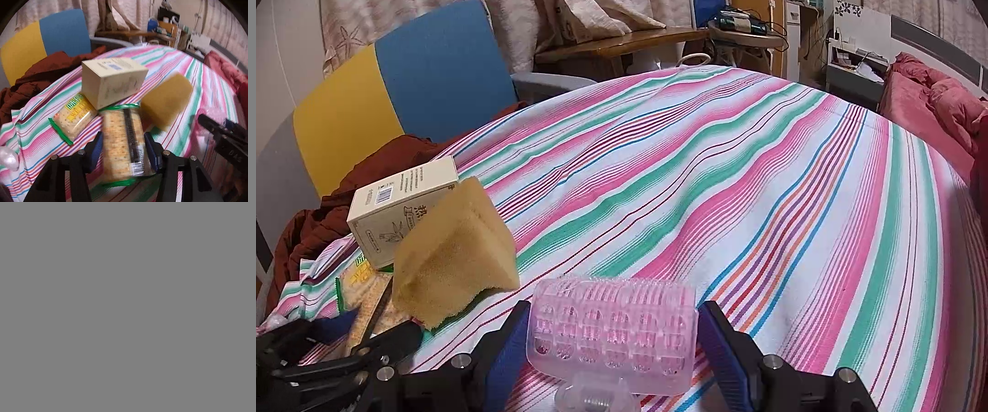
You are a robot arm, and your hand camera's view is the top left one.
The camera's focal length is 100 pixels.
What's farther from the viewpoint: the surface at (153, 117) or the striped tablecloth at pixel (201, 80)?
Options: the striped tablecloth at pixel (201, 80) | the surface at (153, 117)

the striped tablecloth at pixel (201, 80)

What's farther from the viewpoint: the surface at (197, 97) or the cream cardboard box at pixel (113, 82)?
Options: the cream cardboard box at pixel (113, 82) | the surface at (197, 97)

the surface at (197, 97)

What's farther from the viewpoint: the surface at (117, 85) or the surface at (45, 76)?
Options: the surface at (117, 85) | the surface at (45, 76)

the surface at (45, 76)

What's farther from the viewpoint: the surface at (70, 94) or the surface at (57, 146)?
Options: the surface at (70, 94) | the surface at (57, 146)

the surface at (70, 94)

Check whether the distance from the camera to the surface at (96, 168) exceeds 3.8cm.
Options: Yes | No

Yes

